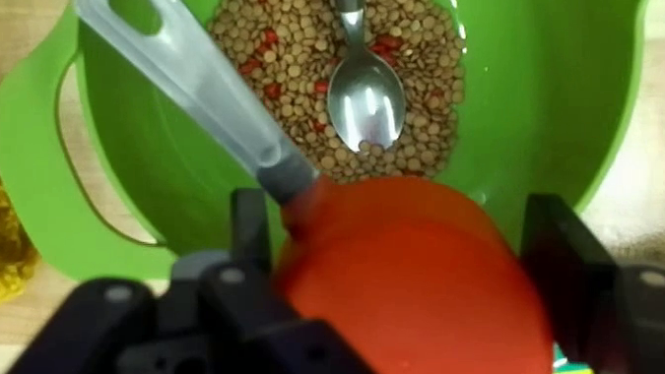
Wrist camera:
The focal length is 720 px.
- Need depth of the bowl seen at (545, 5) from the camera. Give it in cm. Return JSON.
- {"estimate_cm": 28.4}
- Need depth of point (232, 25) from the camera. Give it in cm. Return JSON.
- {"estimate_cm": 30.8}
- Need depth of point (329, 352) from the camera. Give it in cm. Return JSON.
- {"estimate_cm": 9.7}
- Need depth of the small orange pot seen at (417, 299) from the camera. Give it in cm. Return JSON.
- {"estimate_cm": 14.2}
- Need depth of point (478, 18) from the camera. Give it in cm. Return JSON.
- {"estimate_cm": 31.0}
- Need depth of point (467, 146) from the camera. Give it in cm. Return JSON.
- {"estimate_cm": 31.6}
- Estimate the camera's range to point (67, 248). Give it in cm. Return JSON.
- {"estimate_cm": 25.7}
